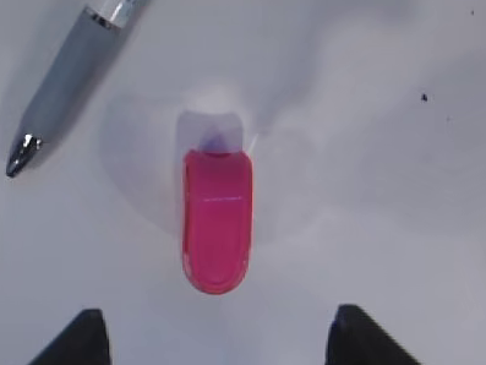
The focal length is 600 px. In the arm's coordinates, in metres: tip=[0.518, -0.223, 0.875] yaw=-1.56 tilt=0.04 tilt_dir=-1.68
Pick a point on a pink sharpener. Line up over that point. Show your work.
Pink sharpener: at (216, 218)
Where the gripper would land: (205, 216)
Error right in the picture ≈ 0.003 m
Error up in the picture ≈ -0.001 m
Picture right, in the arm's axes = (cos(yaw), sin(yaw)) = (cos(-1.56), sin(-1.56)) = (0.011, -1.000)
Picture up, in the arm's axes = (-sin(yaw), cos(yaw)) = (1.000, 0.011)
Move = error right · picture right + error up · picture up = 0.003 · (0.011, -1.000) + (-0.001) · (1.000, 0.011) = (-0.001, -0.003) m
Goal = tip + move = (0.518, -0.223) + (-0.001, -0.003) = (0.517, -0.226) m
Distance to move = √((-0.001)² + (-0.003)²) = 0.003 m
Lined up before moving (within 0.02 m)? 0.003 < 0.02, so yes
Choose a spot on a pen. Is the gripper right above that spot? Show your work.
Pen: at (72, 75)
Where the gripper would land: (205, 216)
Error right in the picture ≈ -0.037 m
Error up in the picture ≈ 0.032 m
Picture right, in the arm's axes = (cos(yaw), sin(yaw)) = (cos(-1.56), sin(-1.56)) = (0.011, -1.000)
Picture up, in the arm's axes = (-sin(yaw), cos(yaw)) = (1.000, 0.011)
Move = error right · picture right + error up · picture up = -0.037 · (0.011, -1.000) + 0.032 · (1.000, 0.011) = (0.032, 0.037) m
Goal = tip + move = (0.518, -0.223) + (0.032, 0.037) = (0.550, -0.186) m
Distance to move = √(0.032² + 0.037²) = 0.049 m
Lined up (within 0.02 m)? 0.049 ≥ 0.02, so no
